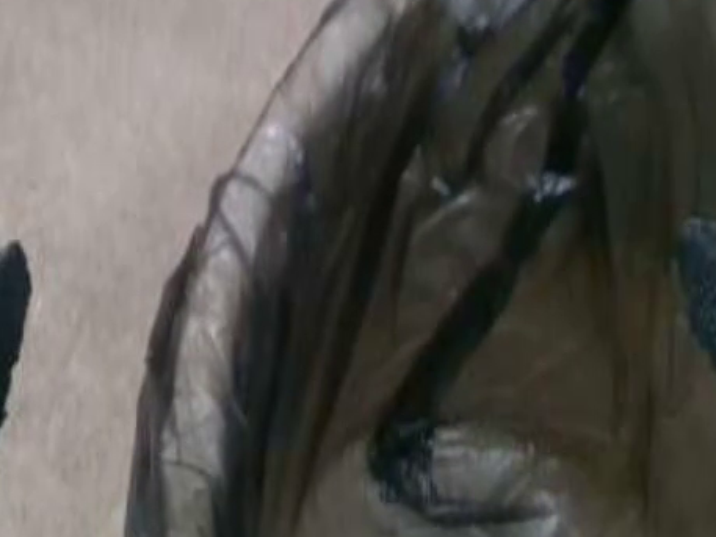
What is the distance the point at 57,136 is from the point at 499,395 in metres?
0.27

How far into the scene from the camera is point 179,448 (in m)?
0.14

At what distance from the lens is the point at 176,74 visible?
0.46 metres

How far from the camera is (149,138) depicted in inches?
17.50

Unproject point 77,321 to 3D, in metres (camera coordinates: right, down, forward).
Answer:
(-0.150, 0.022, 0.402)

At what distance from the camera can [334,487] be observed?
385 mm

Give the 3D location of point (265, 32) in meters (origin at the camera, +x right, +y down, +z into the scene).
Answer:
(-0.060, -0.114, 0.490)

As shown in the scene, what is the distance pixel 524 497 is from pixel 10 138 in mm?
313

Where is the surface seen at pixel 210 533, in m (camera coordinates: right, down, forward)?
(-0.026, 0.035, 0.135)

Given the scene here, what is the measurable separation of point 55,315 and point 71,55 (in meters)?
0.12

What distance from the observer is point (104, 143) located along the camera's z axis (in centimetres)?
43.6

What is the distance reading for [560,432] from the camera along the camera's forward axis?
1.262 ft

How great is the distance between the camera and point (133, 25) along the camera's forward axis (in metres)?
0.47

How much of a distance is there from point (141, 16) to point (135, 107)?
0.05 meters

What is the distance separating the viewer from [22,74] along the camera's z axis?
0.44 metres

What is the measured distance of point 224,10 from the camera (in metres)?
0.49

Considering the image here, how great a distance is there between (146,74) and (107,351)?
0.13 m
